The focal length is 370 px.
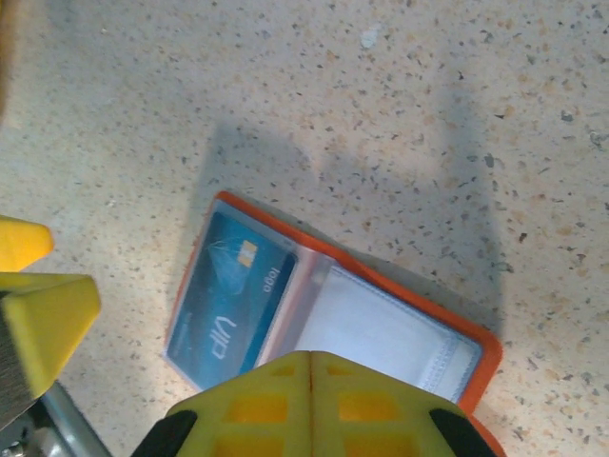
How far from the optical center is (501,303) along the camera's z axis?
13.2 centimetres

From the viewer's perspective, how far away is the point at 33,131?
0.963ft

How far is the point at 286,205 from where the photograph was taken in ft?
0.578

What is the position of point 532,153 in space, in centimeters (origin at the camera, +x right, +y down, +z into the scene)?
(7.8, -2.7, 12.8)

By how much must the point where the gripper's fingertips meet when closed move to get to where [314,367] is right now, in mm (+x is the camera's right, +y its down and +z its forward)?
(0, -6, -13)

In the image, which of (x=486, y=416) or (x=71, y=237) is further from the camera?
(x=71, y=237)

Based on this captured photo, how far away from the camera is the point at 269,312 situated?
6.50 inches

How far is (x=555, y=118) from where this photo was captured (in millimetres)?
124

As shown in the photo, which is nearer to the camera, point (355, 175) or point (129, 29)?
point (355, 175)

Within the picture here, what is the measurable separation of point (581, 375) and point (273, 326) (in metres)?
0.113

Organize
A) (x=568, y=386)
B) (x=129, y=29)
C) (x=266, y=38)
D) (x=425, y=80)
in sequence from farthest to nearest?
(x=129, y=29) > (x=266, y=38) > (x=425, y=80) > (x=568, y=386)

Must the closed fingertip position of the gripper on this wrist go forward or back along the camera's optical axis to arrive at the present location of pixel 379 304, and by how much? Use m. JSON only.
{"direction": "forward", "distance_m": 0.048}

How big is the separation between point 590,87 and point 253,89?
0.455ft

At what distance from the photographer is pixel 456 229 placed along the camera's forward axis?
139 mm

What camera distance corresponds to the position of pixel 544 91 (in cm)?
12.6

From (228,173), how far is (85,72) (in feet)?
0.514

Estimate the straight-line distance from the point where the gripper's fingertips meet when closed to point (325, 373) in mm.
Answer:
17

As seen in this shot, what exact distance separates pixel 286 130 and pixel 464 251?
3.78 inches

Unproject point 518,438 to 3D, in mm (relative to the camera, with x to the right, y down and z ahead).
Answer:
(74, 72, 128)

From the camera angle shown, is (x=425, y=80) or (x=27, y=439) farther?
(x=27, y=439)

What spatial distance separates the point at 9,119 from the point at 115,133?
150 millimetres

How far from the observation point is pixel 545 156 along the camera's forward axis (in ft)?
0.412

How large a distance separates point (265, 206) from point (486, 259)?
10.0cm

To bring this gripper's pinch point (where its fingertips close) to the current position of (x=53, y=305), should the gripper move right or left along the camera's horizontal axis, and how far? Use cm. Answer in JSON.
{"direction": "left", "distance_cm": 8.1}

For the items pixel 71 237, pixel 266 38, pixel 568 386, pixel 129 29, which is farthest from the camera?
pixel 71 237

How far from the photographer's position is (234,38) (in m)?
0.194

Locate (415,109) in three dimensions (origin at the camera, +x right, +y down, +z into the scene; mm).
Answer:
(43, -49, 147)
